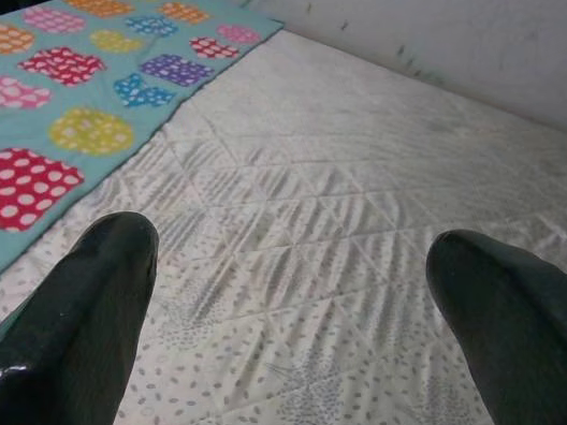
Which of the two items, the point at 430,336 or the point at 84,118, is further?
the point at 84,118

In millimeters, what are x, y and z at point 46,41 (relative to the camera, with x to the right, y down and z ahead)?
(-495, -358, 896)

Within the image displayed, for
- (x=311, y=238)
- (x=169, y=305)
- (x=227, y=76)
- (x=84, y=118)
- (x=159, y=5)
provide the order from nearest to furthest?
1. (x=169, y=305)
2. (x=311, y=238)
3. (x=84, y=118)
4. (x=227, y=76)
5. (x=159, y=5)

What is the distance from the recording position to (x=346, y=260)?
24.89 inches

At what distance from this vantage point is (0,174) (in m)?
0.58

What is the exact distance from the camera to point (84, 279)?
0.07 m

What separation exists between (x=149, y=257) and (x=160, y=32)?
3.671 feet

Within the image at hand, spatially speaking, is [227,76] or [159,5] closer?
[227,76]

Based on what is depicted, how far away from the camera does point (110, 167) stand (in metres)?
0.65

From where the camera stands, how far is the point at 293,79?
1.08 meters

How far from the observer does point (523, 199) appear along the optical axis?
927 mm

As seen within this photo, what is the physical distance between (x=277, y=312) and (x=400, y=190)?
0.40 meters

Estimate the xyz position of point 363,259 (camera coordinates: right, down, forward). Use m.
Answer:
(0.117, 0.068, 0.644)

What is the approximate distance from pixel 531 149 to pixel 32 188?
1.13 meters

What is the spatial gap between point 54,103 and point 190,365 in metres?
0.54

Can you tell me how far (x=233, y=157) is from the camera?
2.496 ft

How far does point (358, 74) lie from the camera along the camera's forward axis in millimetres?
1235

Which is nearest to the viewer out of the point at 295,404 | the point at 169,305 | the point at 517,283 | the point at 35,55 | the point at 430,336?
the point at 517,283

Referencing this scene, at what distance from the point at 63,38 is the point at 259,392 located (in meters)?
0.86

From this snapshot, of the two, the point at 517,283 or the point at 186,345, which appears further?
the point at 186,345

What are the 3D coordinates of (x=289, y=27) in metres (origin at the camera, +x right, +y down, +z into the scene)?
(0.018, -0.584, 1.379)

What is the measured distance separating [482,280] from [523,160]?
3.756ft

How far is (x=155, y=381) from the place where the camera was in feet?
1.41
